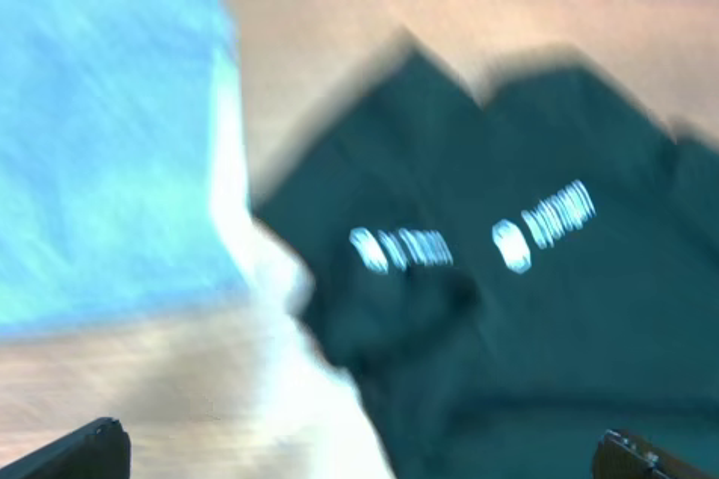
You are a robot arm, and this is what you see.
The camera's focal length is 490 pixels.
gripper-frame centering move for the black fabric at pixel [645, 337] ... 9.1 inches to the right; 5.9 inches down
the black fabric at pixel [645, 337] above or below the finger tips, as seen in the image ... above
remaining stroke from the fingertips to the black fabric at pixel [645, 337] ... 10.4 inches
